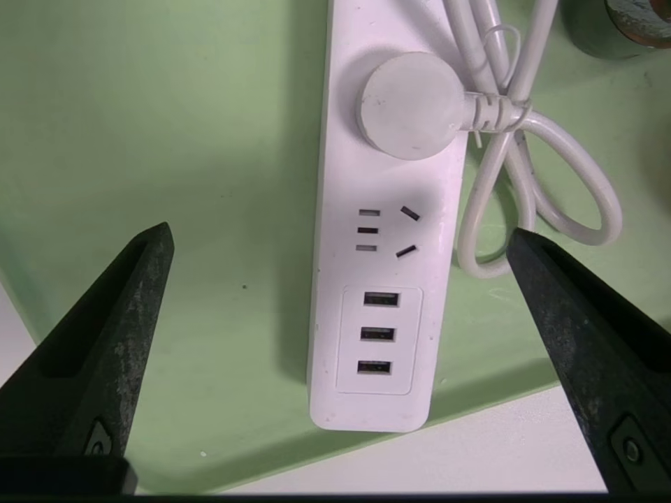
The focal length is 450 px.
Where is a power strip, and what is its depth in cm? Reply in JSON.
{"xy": [390, 198], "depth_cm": 15.6}
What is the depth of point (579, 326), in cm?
8.9
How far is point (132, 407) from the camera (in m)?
0.091
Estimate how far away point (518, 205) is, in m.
0.183
